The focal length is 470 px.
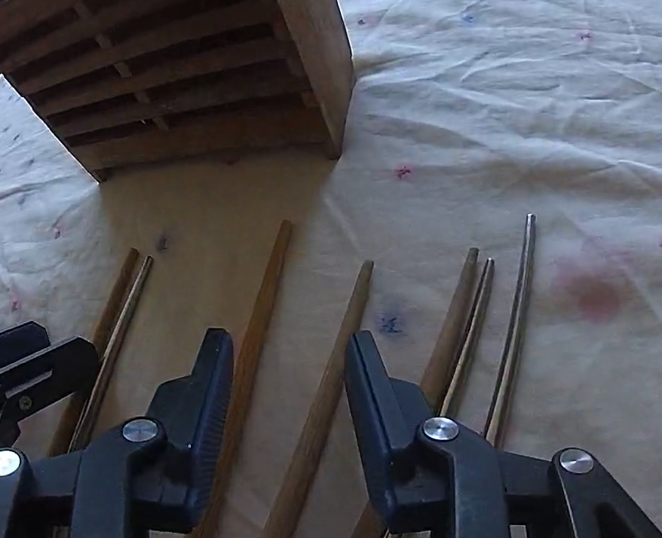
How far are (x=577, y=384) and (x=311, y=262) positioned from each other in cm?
9.5

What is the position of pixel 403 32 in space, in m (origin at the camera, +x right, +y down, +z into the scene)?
(0.041, -0.122, 0.218)

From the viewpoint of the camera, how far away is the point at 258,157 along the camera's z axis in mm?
197

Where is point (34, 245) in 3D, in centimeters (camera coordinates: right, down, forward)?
(-15.8, -1.0, 21.3)

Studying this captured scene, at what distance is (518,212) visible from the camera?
0.480 ft

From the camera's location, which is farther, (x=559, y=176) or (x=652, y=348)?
(x=559, y=176)

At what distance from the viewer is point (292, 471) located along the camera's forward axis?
0.400 ft

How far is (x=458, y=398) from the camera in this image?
0.122 metres

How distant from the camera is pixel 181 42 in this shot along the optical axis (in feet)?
0.475

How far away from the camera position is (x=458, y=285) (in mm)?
139

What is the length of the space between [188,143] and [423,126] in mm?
101

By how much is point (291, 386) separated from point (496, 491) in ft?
0.268

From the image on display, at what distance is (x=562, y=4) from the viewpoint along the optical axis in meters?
0.198

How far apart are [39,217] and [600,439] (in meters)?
0.277

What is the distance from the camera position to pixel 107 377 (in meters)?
0.155

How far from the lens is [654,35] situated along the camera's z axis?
0.554 feet

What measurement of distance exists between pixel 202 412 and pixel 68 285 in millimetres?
140

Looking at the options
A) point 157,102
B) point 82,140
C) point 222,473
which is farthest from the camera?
point 82,140

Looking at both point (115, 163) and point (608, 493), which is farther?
point (115, 163)

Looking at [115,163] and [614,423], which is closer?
[614,423]

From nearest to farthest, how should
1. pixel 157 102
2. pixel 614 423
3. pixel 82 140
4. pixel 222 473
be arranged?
pixel 614 423
pixel 222 473
pixel 157 102
pixel 82 140

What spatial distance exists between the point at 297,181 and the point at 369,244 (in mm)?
45

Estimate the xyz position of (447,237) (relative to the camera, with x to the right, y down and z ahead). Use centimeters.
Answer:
(3.8, -1.0, 15.0)
